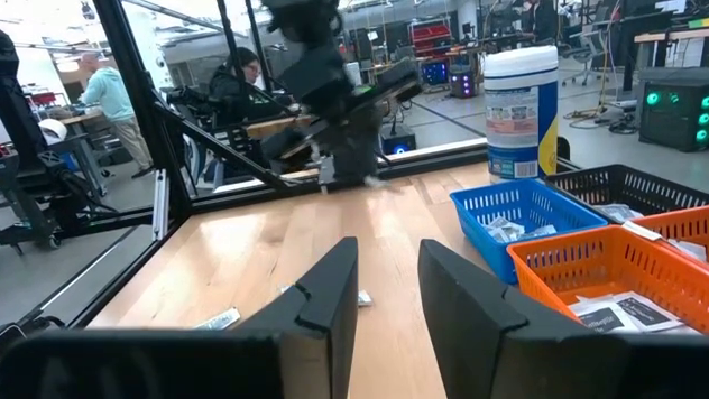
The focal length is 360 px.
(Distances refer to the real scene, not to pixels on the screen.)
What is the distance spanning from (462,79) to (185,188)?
4.31 metres

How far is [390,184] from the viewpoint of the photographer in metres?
0.75

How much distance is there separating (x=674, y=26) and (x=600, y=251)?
11.440 ft

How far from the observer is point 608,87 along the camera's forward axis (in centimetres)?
367.4

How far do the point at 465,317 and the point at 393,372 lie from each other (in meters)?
0.27

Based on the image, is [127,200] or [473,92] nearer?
[127,200]

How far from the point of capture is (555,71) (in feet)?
1.74

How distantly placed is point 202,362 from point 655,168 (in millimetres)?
2920

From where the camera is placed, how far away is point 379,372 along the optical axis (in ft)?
1.02

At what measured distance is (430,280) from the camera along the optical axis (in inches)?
3.62

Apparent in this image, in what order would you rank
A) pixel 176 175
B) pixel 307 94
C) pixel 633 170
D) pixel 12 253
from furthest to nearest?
pixel 12 253
pixel 176 175
pixel 633 170
pixel 307 94

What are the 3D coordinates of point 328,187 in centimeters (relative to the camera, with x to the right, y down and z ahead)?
(-5.4, -2.4, 75.0)

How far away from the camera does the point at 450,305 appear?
0.258 feet

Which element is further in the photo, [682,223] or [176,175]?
[176,175]

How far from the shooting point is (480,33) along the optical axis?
13.733 ft

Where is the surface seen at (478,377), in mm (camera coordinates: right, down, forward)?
(23, 33, 66)

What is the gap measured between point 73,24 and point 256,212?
450.5 cm

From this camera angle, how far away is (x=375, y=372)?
0.31 meters

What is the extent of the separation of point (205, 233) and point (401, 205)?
1.171 feet

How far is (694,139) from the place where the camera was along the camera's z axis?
96.39 inches

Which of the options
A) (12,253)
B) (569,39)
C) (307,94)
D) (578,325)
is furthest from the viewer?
(569,39)

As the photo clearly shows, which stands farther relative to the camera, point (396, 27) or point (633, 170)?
point (396, 27)

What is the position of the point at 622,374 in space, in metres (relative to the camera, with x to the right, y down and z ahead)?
(0.026, 0.017, 0.035)
